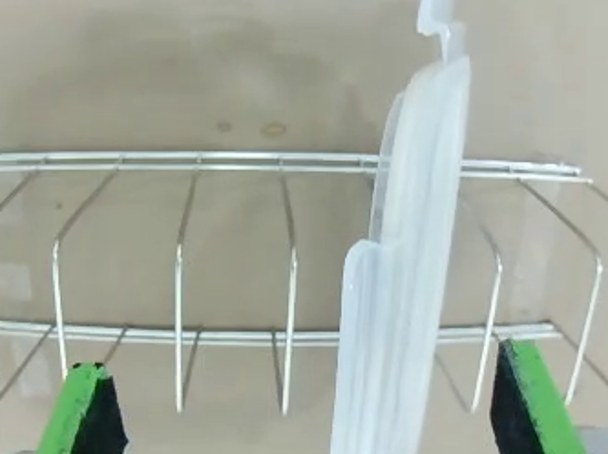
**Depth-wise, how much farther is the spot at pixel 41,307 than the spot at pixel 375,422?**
0.162 metres

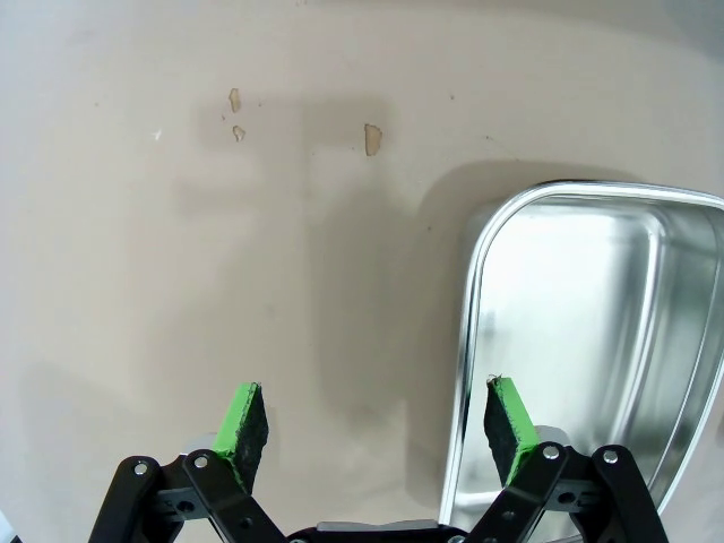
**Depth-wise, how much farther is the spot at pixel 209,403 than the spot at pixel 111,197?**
0.027 metres

